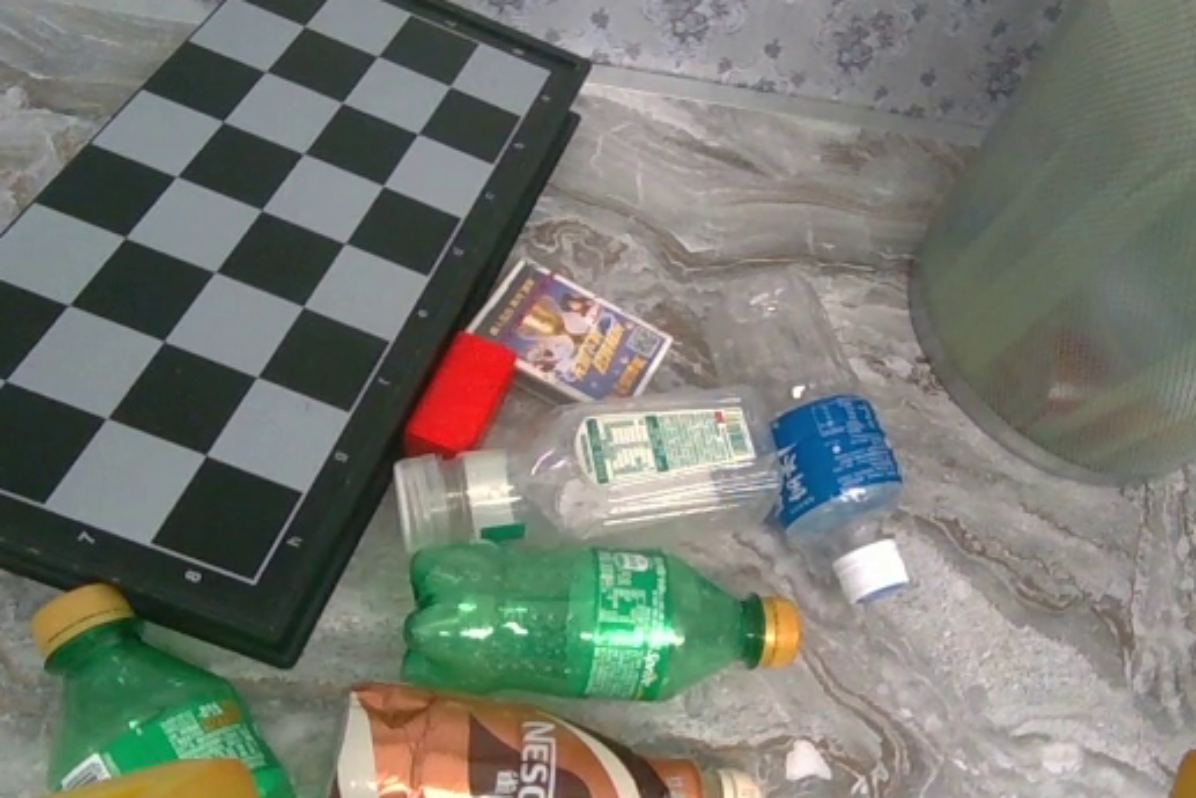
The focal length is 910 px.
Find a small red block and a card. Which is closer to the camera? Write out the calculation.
Small red block: pixel (459, 392), depth: about 40.7 cm
Card: pixel (581, 331), depth: about 45.4 cm
Comparison: 40.7 < 45.4
Closer to the camera: small red block
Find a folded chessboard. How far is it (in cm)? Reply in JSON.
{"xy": [200, 257], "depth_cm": 39.1}
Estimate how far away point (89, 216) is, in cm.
38.6
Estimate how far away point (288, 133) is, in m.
0.433
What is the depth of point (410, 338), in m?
0.401
